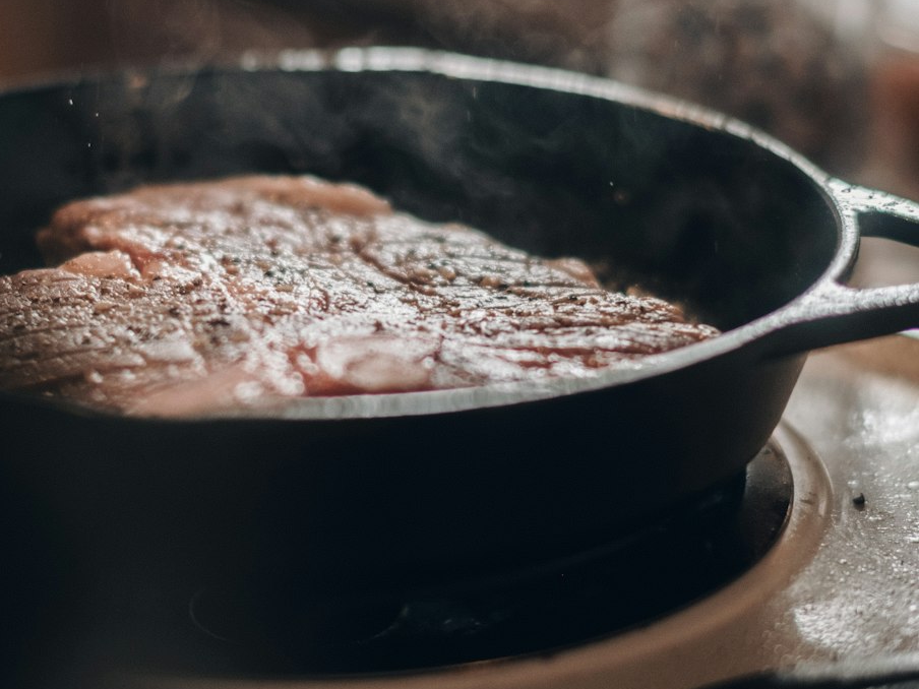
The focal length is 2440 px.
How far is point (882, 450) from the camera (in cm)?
70.3
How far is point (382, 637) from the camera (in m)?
0.607
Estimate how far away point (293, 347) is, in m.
0.653
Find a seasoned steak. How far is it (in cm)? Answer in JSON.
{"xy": [281, 304], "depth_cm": 68.8}
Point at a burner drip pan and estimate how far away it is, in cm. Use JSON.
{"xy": [479, 603], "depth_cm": 61.6}
